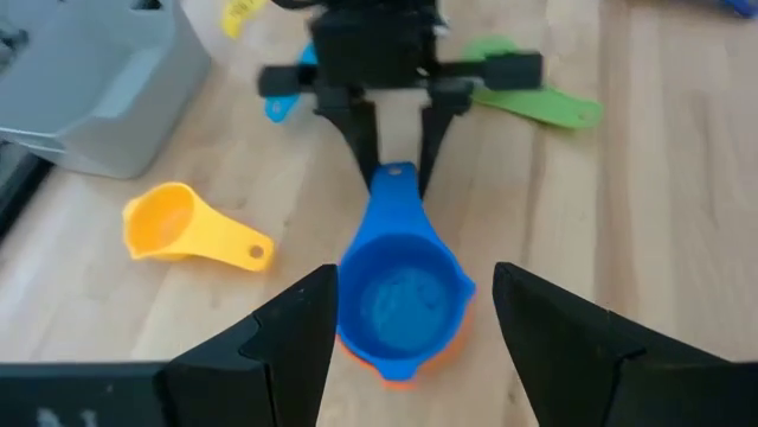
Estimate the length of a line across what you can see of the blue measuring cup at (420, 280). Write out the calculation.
Actual span: about 7.8 cm
Endpoints: (346, 251), (469, 299)
Span in the image = sqrt((469 - 346)^2 + (299 - 251)^2) = 132 px
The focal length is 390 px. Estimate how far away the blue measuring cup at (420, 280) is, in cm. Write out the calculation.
Distance = focal length * actual span / span in the image = 390 * 7.8 / 132 = 23.0 cm
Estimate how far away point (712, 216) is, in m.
0.253
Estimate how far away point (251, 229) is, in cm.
32.5
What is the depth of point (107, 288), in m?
0.329
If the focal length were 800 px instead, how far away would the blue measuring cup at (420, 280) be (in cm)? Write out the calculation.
Distance = focal length * actual span / span in the image = 800 * 7.8 / 132 = 47.3 cm
